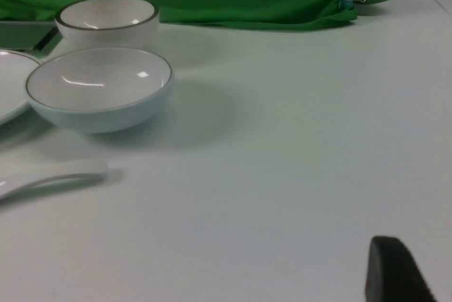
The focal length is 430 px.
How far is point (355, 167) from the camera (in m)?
0.377
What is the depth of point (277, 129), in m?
0.420
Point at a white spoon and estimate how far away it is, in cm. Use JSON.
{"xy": [27, 184], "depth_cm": 33.9}
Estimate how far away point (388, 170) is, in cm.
37.4
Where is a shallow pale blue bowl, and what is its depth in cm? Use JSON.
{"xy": [100, 86], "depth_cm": 47.7}
